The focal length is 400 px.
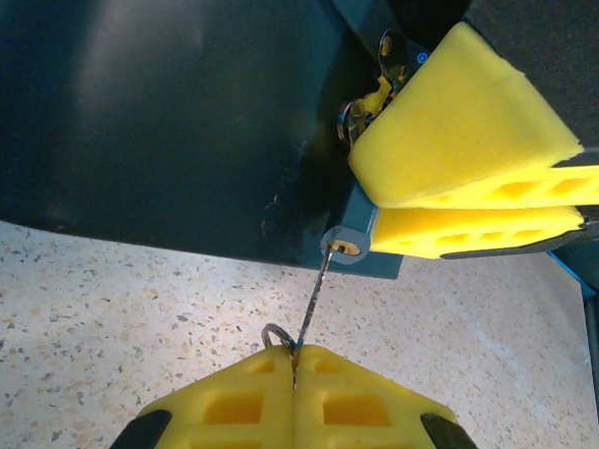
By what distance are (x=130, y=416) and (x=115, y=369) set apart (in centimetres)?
2.0

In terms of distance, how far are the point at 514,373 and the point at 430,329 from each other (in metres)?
0.088

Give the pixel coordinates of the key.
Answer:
[316,291]

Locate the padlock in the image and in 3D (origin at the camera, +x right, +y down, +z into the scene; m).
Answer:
(345, 245), at (0.011, 0.005, 0.092)

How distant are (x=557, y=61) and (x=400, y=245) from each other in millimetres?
54

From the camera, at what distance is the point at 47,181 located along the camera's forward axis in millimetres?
54

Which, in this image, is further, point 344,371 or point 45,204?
point 344,371

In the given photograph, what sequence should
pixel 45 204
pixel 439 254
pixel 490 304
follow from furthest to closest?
pixel 490 304 → pixel 439 254 → pixel 45 204

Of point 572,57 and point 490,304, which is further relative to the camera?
point 490,304

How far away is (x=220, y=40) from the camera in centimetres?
6.7

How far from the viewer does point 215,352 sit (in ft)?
0.598

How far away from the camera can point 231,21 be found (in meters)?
0.068

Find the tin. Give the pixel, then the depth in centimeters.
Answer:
[167, 103], 6.3 centimeters

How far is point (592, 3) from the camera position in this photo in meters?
0.083

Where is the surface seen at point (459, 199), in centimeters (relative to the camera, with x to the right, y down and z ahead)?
(3.4, -0.5, 8.4)

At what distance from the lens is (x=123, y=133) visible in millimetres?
58

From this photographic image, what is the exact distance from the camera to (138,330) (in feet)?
0.553

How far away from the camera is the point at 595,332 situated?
486 mm

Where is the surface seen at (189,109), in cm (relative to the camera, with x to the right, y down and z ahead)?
(-1.8, -1.9, 6.6)

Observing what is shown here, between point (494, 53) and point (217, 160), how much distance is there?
2.27 inches
